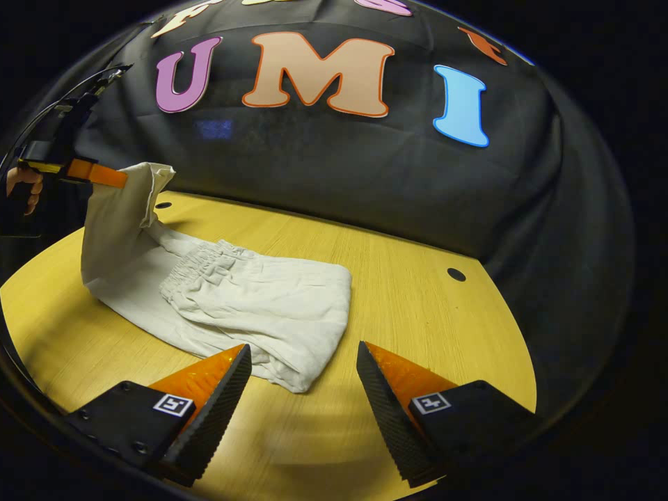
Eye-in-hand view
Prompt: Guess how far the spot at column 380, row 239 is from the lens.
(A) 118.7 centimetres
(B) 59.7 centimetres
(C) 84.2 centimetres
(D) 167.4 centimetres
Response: (B)

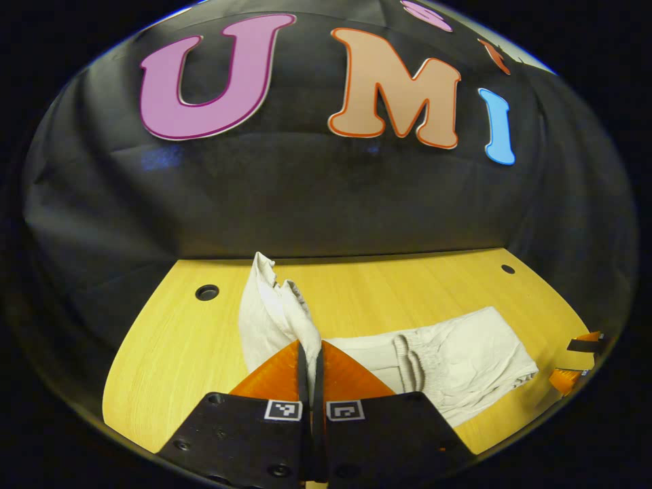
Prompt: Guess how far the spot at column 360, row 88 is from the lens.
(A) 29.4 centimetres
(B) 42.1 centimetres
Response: (A)

